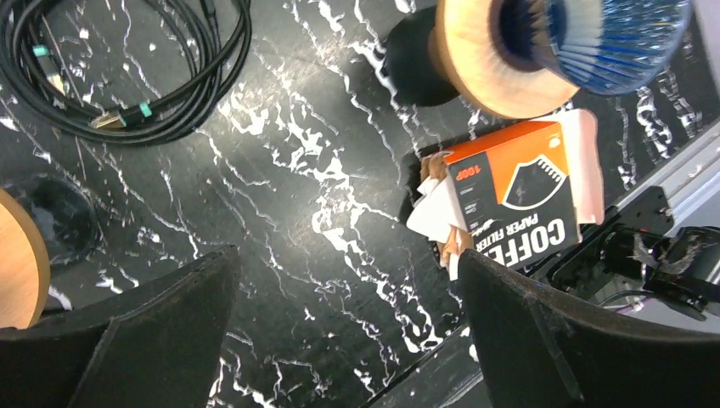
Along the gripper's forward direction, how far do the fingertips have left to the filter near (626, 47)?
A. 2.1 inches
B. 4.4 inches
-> B
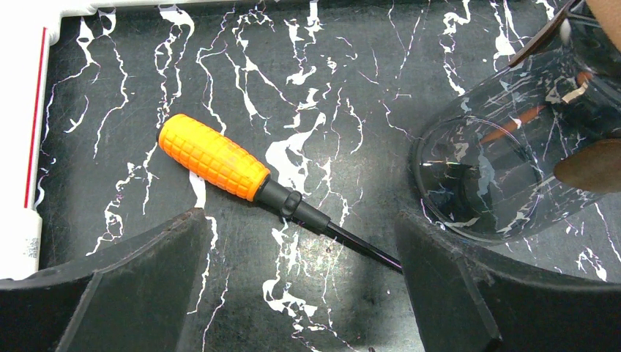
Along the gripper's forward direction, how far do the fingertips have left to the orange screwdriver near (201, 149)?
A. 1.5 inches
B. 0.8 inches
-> A
